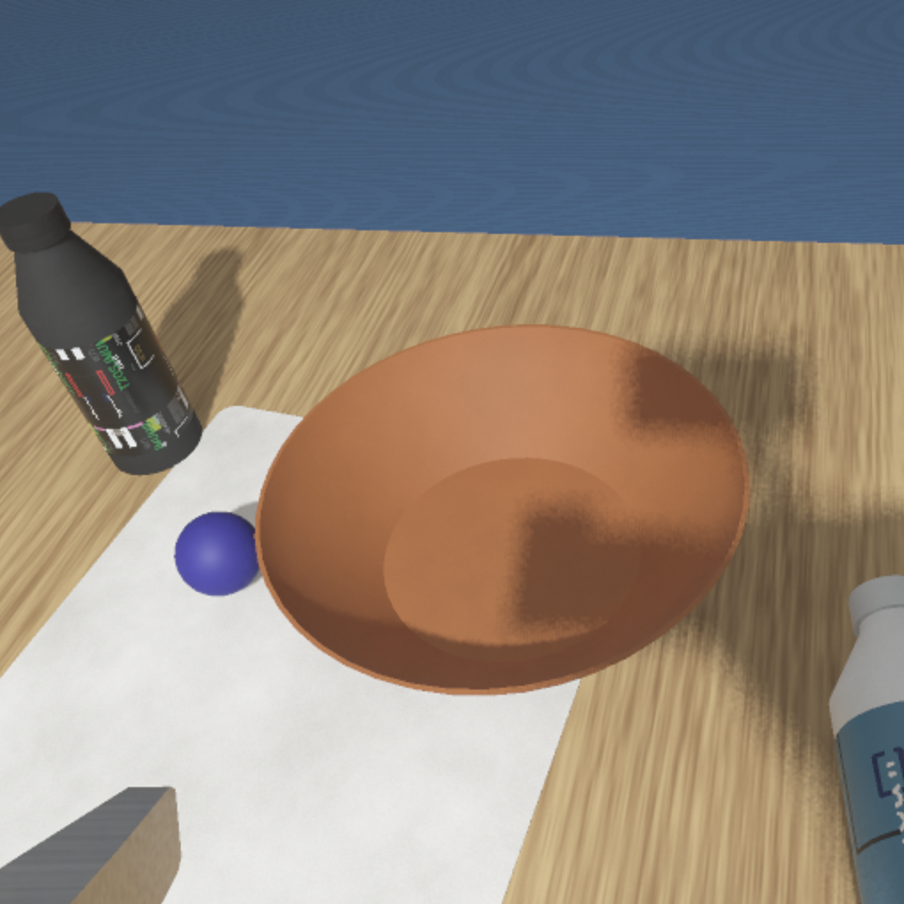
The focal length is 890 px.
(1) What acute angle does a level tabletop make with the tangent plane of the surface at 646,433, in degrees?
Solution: 48 deg.
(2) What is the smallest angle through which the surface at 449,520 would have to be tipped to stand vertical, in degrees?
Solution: 90 deg.
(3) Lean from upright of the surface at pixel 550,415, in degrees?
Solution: 43 deg.
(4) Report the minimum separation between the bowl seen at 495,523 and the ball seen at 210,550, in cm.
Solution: 2.3 cm.
